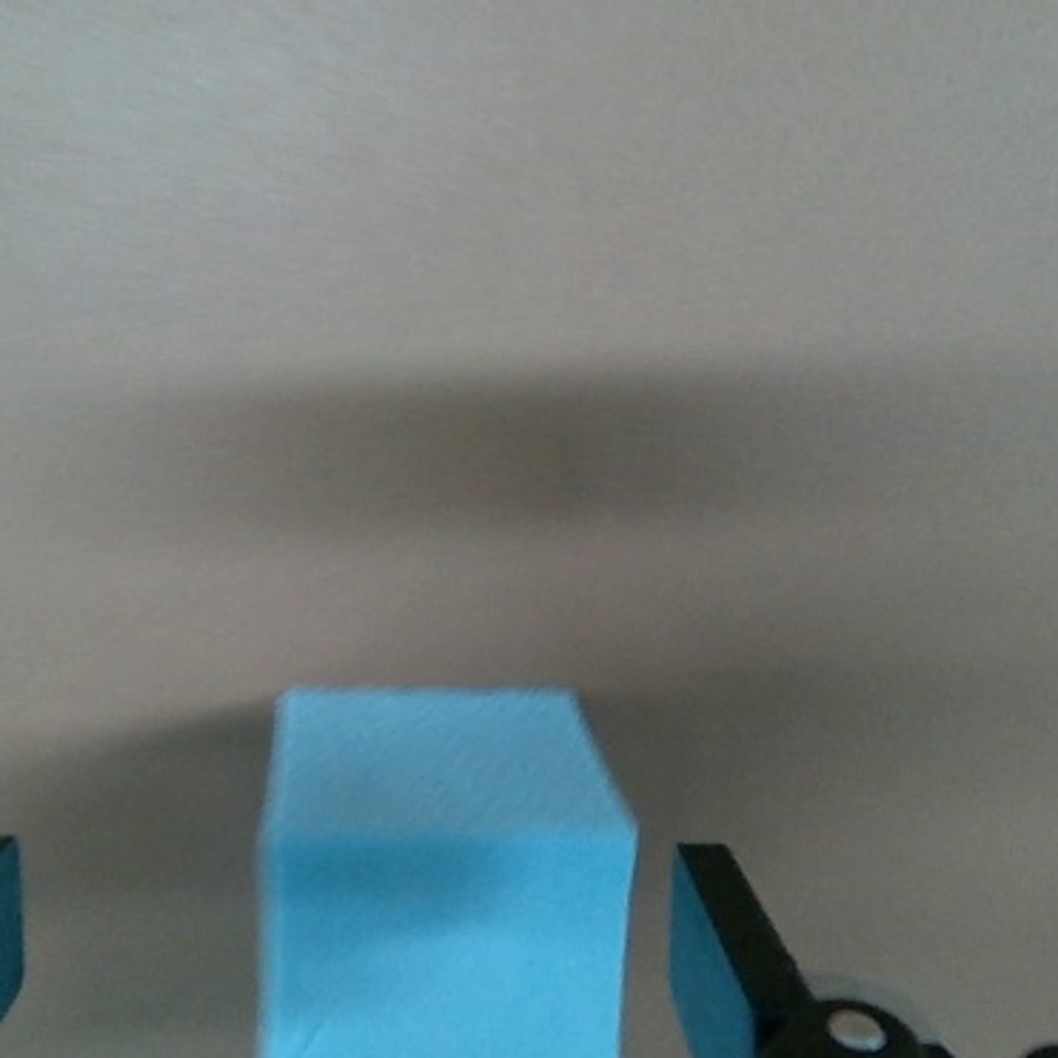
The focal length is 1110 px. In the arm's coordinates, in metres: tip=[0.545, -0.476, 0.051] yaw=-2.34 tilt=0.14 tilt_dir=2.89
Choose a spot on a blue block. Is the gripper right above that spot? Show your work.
Blue block: at (437, 894)
Where the gripper would land: (350, 863)
Gap right in the image ≈ 0.013 m
Gap up in the image ≈ -0.003 m
Image right, in the arm's axes = (cos(yaw), sin(yaw)) = (cos(-2.34), sin(-2.34)) = (-0.696, -0.718)
Image up, in the arm's axes = (-sin(yaw), cos(yaw)) = (0.718, -0.696)
Move = gap right × image right + gap up × image up = 0.013 × (-0.696, -0.718) + (-0.003) × (0.718, -0.696) = (-0.011, -0.007) m
Target = tip + move = (0.545, -0.476) + (-0.011, -0.007) = (0.534, -0.483) m
Distance to move = √((-0.011)² + (-0.007)²) = 0.013 m
Lined up (within 0.02 m)? 0.013 < 0.02, so yes
